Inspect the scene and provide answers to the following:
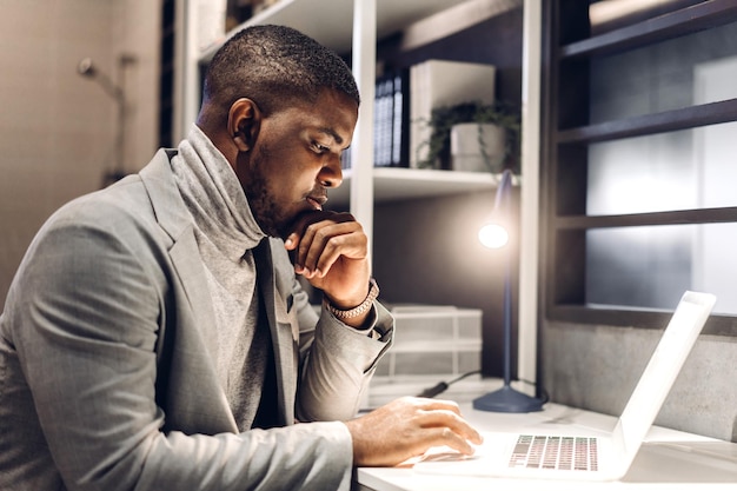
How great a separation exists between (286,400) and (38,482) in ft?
1.27

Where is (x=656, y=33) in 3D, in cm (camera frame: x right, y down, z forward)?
(56, -41, 157)

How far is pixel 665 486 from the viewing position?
3.47 ft

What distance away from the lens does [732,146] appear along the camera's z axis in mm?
3285

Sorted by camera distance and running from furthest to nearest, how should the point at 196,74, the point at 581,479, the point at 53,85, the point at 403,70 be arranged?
the point at 53,85
the point at 196,74
the point at 403,70
the point at 581,479

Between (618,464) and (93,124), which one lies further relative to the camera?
(93,124)

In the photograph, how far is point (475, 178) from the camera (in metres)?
1.79

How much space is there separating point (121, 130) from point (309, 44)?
2.03 m

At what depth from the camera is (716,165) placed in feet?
10.5

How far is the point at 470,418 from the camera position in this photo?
1.56 metres

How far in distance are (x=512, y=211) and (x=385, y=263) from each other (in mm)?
617

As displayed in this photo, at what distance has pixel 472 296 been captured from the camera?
6.79 ft

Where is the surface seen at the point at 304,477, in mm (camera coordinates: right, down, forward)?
(-82, 297, 1040)

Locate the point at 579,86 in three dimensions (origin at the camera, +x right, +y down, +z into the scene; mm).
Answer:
(477, -359, 1835)

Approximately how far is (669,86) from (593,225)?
1.44 metres

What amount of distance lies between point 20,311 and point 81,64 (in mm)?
2283

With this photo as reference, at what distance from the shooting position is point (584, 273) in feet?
6.06

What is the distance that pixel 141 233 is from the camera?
1.05 m

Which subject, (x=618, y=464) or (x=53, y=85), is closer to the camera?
(x=618, y=464)

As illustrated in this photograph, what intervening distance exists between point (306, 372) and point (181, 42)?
1.53m

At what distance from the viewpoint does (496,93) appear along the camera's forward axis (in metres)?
2.03

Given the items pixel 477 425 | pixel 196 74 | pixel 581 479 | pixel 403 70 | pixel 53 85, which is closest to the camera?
pixel 581 479

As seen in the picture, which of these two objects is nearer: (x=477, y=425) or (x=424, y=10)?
(x=477, y=425)
